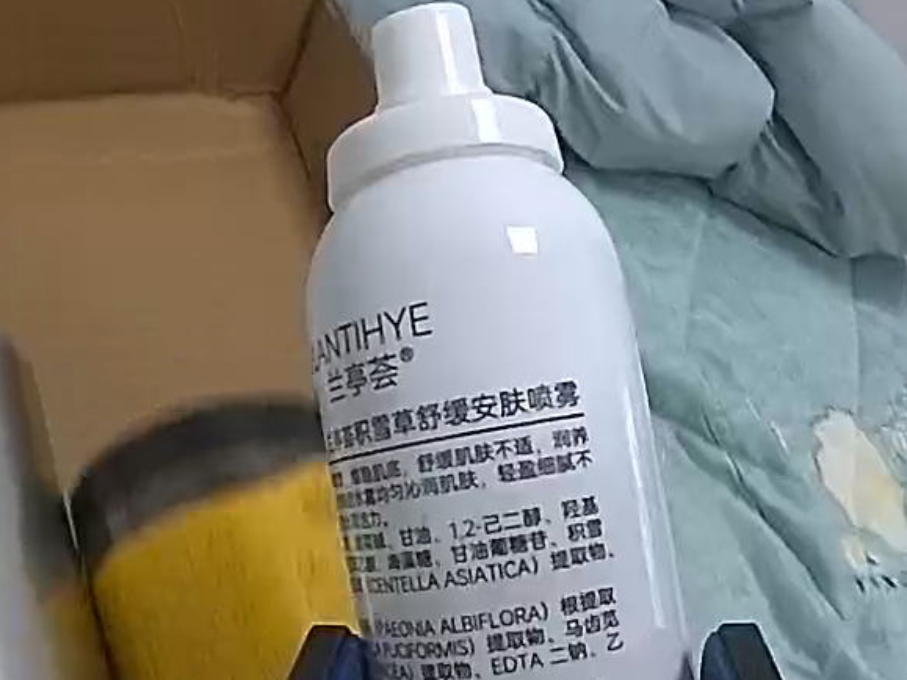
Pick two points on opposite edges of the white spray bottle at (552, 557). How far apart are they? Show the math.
Actual span ≈ 4.1 cm
Edge pixels: (355, 596), (673, 534)
Apparent span = √((673 - 355)² + (596 - 534)²) = 324 px
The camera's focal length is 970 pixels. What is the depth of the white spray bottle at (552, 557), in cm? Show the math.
Depth = focal length · actual span / apparent span = 970 · 4.1 / 324 = 12.3 cm
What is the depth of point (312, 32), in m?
0.414
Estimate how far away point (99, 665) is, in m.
0.207
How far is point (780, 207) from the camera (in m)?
0.568
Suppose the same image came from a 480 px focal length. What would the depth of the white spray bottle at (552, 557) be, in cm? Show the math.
Depth = focal length · actual span / apparent span = 480 · 4.1 / 324 = 6.1 cm
